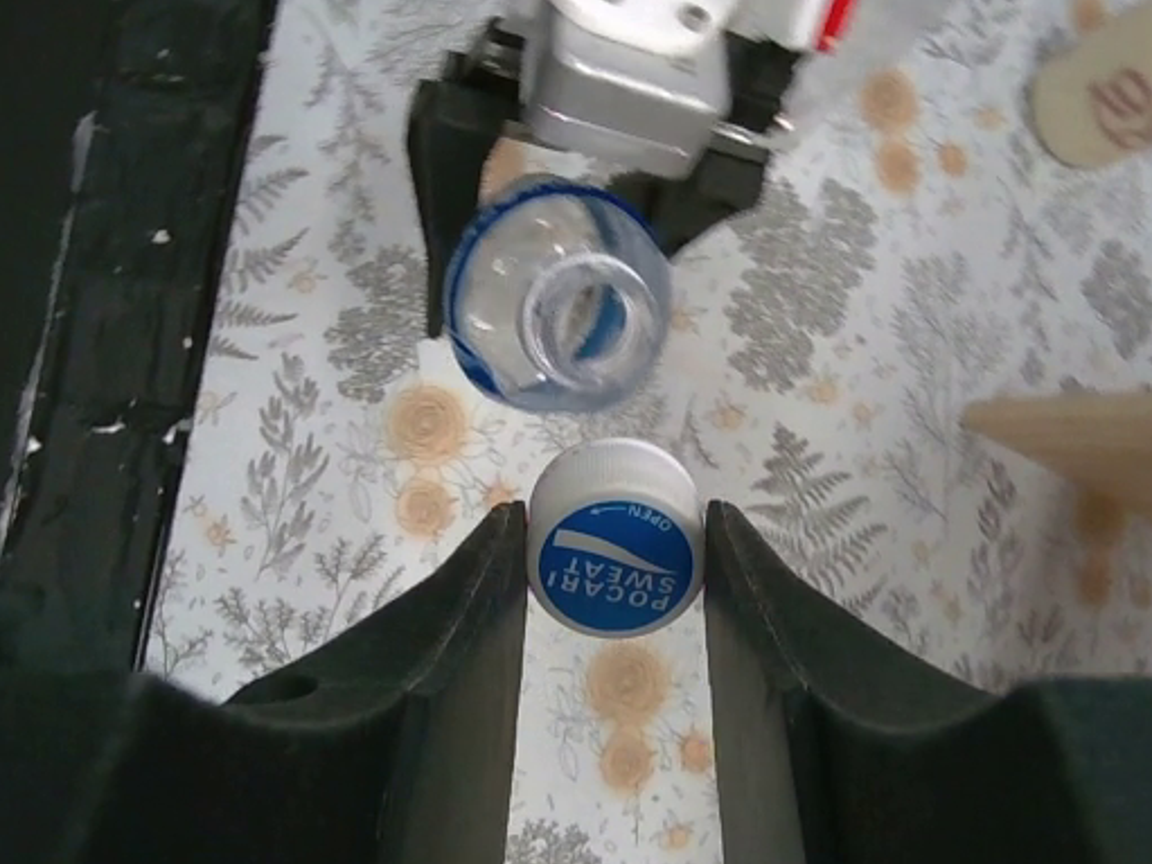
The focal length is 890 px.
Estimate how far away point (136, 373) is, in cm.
42.0
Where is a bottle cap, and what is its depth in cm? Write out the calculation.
Location: (614, 513)
Opposite edges: (615, 441), (615, 637)
Size in the image = 637 − 441 = 196 px
True size ≈ 3.2 cm
Depth = focal length × true size ÷ size in the image = 890 × 3.2 ÷ 196 = 14.5 cm
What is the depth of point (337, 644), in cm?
8.8
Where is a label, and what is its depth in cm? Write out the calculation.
Location: (614, 565)
Opposite edges: (539, 567), (693, 567)
Size in the image = 693 − 539 = 154 px
True size ≈ 2.4 cm
Depth = focal length × true size ÷ size in the image = 890 × 2.4 ÷ 154 = 13.9 cm
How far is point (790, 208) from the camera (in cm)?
50.3
